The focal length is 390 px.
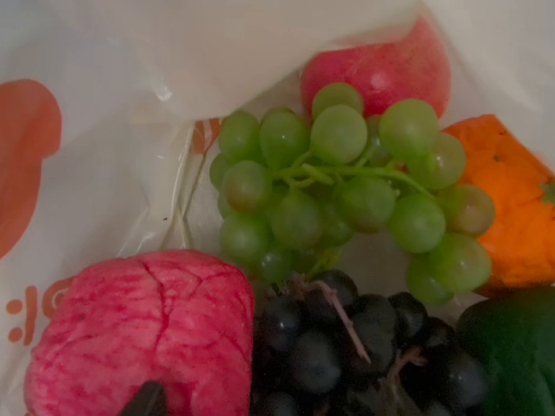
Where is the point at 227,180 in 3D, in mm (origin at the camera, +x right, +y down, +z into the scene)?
(-18, -10, 141)

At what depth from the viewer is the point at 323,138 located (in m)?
0.130

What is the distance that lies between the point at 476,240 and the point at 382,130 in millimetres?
47

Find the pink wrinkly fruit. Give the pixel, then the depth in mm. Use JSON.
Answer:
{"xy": [144, 344], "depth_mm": 102}

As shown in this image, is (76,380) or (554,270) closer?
(76,380)

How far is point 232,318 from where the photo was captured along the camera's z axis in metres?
0.114

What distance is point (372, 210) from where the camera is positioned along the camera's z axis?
129 mm

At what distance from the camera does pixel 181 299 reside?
0.356 ft

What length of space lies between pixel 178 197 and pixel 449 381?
121mm

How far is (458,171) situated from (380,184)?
28 millimetres

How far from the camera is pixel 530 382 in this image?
0.461 ft

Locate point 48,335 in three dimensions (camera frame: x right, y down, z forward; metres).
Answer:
(-0.065, 0.033, 0.112)

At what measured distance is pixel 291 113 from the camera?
14.3 centimetres

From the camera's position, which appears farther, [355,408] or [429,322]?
[429,322]

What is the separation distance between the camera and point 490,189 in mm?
150

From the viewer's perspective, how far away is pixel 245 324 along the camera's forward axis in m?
0.119

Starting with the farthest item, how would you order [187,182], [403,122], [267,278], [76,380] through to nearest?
1. [187,182]
2. [267,278]
3. [403,122]
4. [76,380]

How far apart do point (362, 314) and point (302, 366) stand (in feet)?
0.083
